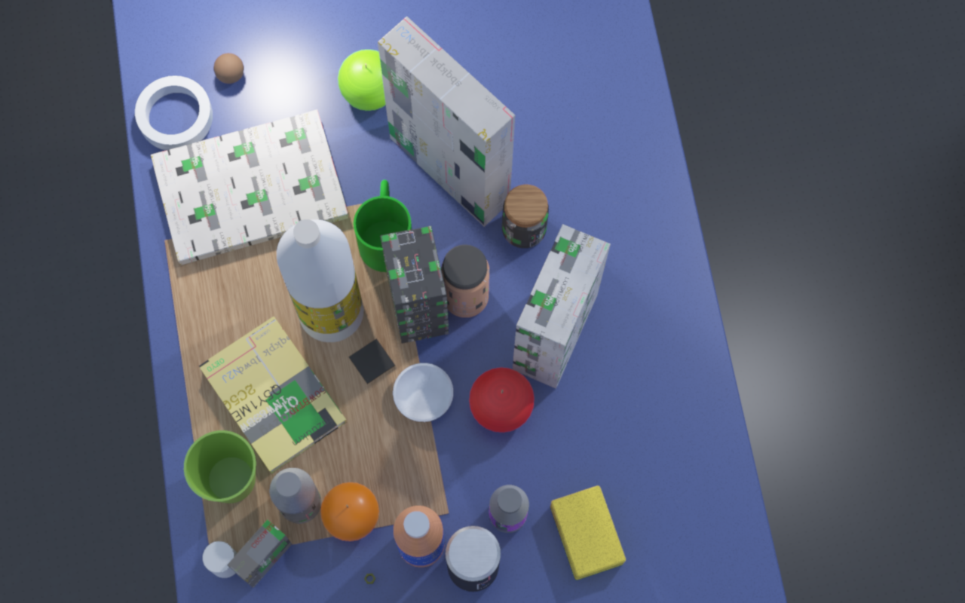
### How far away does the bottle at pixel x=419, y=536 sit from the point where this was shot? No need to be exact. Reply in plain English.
The bottle at pixel x=419, y=536 sits about 1.8 m away.

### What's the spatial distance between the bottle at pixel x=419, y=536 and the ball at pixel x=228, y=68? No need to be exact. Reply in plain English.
Close to 0.7 m.

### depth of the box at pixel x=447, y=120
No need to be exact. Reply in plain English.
Somewhere near 1.8 m.

